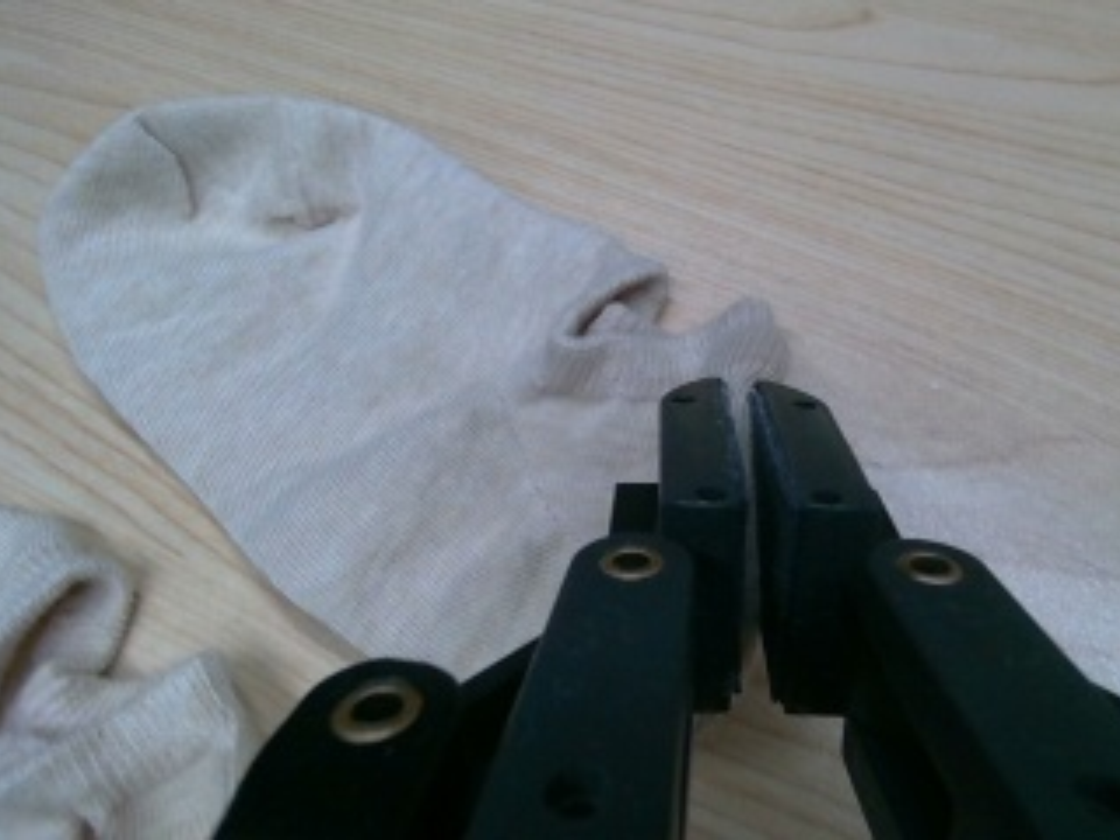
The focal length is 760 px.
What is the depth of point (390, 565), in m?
0.103
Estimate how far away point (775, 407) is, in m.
0.097
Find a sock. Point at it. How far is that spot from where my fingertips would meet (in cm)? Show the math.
Where the fingertips would meet: pixel (734, 463), depth ≈ 11.2 cm
Sock: pixel (369, 341), depth ≈ 13.6 cm
Forward = object depth - fingertip depth = 13.6 - 11.2 = 2.4 cm
Right of the fingertips ≈ -6.3 cm
Down from the fingertips ≈ -2.0 cm
Total distance = √(forward² + right² + down²) = √(2.4² + (-6.3)² + (-2.0)²) = 7.0 cm
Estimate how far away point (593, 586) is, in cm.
6.7
